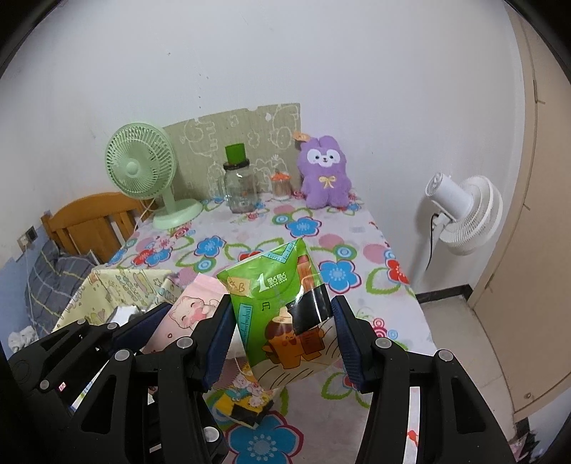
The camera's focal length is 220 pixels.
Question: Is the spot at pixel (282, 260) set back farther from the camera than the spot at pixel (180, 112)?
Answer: No

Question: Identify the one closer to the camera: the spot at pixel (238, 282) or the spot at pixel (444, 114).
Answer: The spot at pixel (238, 282) is the nearer one.

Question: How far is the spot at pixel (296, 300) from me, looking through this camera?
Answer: 11.1 centimeters.

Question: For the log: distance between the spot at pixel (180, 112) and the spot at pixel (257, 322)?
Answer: About 72.0 centimeters apart.

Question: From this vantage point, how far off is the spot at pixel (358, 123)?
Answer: 58.1 centimeters, roughly.

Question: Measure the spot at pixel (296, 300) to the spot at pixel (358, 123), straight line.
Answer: That's roughly 65.9 centimeters.

